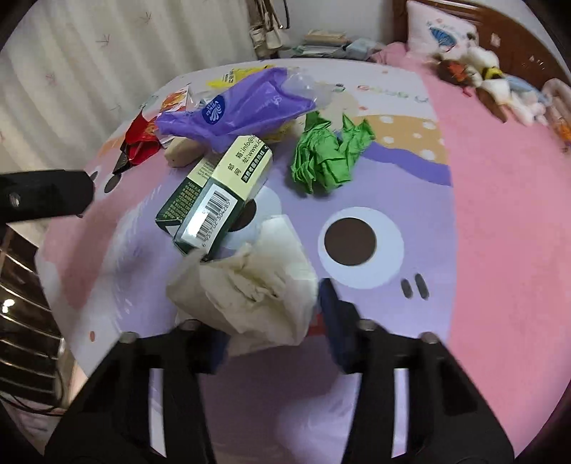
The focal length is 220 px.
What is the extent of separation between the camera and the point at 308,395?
0.325 feet

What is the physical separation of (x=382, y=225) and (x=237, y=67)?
1.634 ft

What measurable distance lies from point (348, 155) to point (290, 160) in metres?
0.07

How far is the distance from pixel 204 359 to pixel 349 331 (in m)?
0.06

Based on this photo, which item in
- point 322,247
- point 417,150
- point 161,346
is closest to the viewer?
point 161,346

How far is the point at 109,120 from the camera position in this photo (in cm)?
42.6

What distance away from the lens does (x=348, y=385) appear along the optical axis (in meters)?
0.10

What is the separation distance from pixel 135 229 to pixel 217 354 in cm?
17.9

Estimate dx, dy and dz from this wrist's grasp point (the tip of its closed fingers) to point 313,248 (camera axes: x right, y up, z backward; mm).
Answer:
(21, 18, -21)

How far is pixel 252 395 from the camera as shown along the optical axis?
10.3cm

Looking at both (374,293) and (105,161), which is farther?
(105,161)

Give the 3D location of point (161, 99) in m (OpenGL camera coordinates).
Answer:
(-0.291, 0.298, -0.411)

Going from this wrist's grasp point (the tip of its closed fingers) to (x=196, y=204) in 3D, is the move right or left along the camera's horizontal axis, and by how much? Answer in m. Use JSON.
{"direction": "left", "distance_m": 0.051}

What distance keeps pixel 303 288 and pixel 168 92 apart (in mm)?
580

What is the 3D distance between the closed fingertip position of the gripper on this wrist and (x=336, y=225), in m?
0.06

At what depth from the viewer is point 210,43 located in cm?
62.1

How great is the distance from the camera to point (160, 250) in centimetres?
17.2

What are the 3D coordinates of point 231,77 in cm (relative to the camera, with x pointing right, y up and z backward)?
(-8.7, 25.3, -31.5)

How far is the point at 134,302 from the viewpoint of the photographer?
14.8cm

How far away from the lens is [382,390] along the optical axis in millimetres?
42

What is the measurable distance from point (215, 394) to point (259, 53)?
4.349ft

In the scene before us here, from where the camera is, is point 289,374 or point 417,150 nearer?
point 289,374

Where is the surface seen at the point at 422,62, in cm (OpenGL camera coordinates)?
(62.4, 71.0, -61.8)

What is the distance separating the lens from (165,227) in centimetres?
17.2

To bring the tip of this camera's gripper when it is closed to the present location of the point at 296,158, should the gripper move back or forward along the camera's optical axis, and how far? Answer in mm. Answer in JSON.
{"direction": "forward", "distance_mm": 36}

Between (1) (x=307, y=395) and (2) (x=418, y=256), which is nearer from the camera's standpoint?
(1) (x=307, y=395)

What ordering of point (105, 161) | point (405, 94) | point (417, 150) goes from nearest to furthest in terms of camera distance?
point (417, 150), point (405, 94), point (105, 161)
